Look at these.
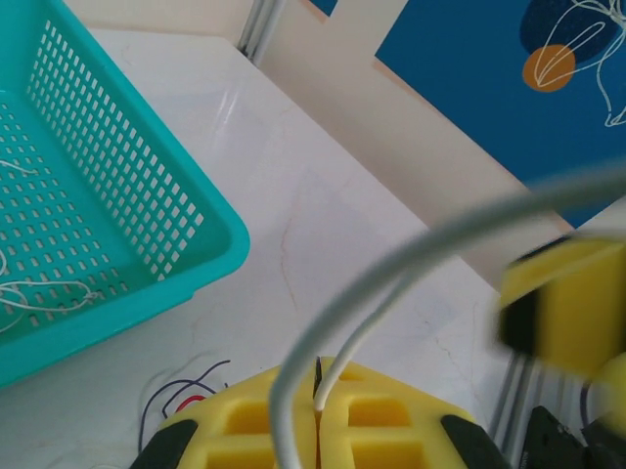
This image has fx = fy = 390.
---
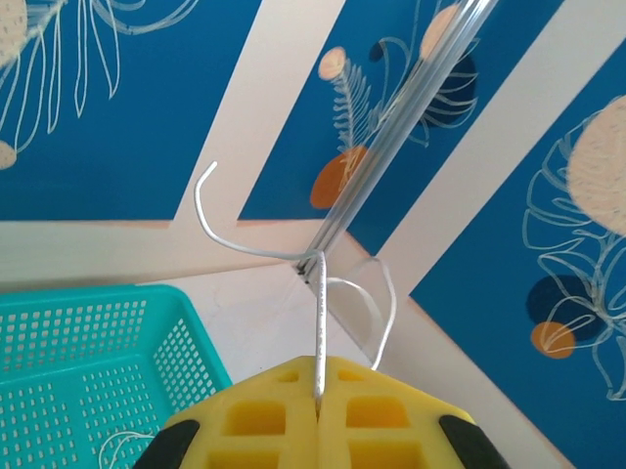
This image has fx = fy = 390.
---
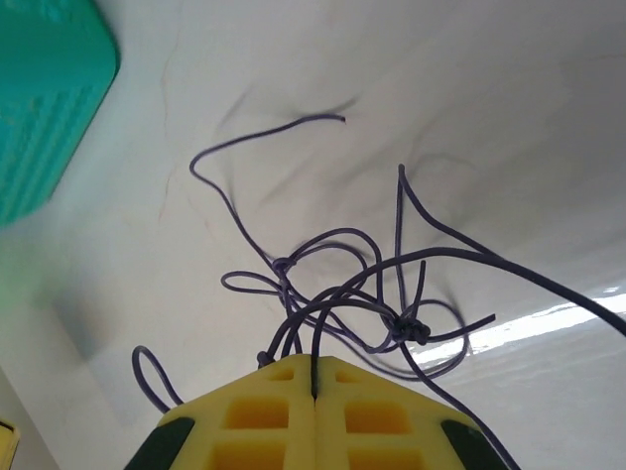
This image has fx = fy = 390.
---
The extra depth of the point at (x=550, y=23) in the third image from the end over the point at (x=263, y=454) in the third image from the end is 17.2 inches.
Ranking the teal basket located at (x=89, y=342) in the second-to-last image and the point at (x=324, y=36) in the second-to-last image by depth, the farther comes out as the point at (x=324, y=36) in the second-to-last image.
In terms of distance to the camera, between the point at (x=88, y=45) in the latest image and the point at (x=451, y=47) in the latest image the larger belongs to the point at (x=88, y=45) in the latest image.
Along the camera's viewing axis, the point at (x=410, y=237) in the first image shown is 22.2 inches out.
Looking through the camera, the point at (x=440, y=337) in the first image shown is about 17.7 inches away.
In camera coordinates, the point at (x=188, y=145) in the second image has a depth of 20.7 inches.
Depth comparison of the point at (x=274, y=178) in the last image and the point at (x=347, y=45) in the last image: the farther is the point at (x=274, y=178) in the last image.
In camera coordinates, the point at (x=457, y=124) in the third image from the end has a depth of 23.7 inches.
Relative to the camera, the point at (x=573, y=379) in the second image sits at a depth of 23.8 inches.
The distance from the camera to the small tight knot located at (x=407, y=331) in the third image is 6.1 inches.
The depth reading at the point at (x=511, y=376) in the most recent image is 5.5 inches.
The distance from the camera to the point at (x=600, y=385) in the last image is 4.9 inches.
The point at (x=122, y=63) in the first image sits 19.8 inches from the camera.
